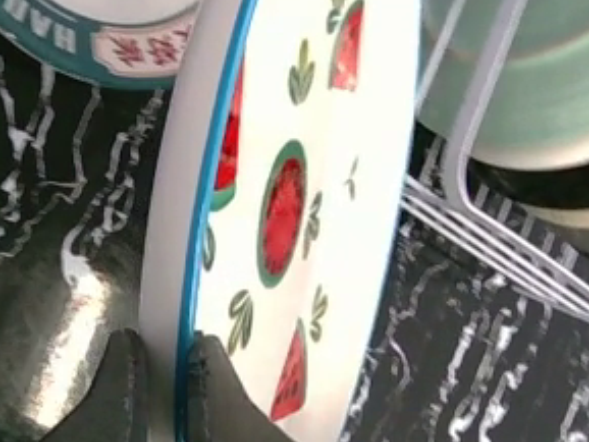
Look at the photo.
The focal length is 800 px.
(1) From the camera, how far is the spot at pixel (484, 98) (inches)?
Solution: 13.9 inches
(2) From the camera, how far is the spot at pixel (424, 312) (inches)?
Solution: 21.6 inches
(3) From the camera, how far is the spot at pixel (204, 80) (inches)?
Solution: 5.2 inches
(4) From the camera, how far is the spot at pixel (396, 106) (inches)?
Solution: 11.6 inches
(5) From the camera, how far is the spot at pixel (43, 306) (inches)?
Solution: 13.8 inches
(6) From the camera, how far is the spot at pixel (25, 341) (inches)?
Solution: 13.7 inches
